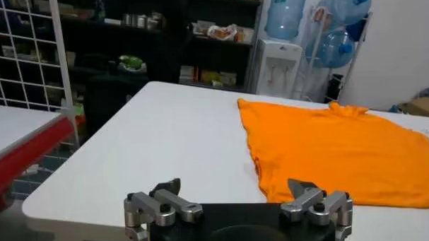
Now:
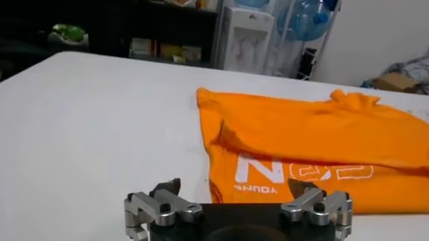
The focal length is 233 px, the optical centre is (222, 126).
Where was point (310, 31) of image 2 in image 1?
[336, 59]
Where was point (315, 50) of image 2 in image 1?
[342, 76]
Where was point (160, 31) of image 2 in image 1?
[202, 60]
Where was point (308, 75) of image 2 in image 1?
[335, 99]
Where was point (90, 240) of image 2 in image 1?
[202, 177]
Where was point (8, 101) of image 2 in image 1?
[136, 112]
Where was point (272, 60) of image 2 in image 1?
[300, 85]
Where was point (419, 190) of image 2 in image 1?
[392, 175]
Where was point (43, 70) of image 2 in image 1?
[145, 94]
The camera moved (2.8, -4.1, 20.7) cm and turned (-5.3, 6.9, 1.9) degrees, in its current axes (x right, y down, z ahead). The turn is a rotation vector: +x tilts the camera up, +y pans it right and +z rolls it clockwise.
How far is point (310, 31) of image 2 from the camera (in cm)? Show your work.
In image 1: (336, 59)
Lens distortion: small
Without the rotation = (336, 59) rotated by (5.3, -6.9, -1.9) degrees = (303, 36)
Disparity in x = 303 − 310 = -7 px, too small to triangulate
Estimated depth ≈ 152.1 cm
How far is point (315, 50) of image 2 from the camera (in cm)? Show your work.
In image 1: (342, 76)
Lens distortion: small
Without the rotation = (342, 76) rotated by (5.3, -6.9, -1.9) degrees = (309, 53)
Disparity in x = 309 − 315 = -6 px, too small to triangulate
Estimated depth ≈ 190.0 cm
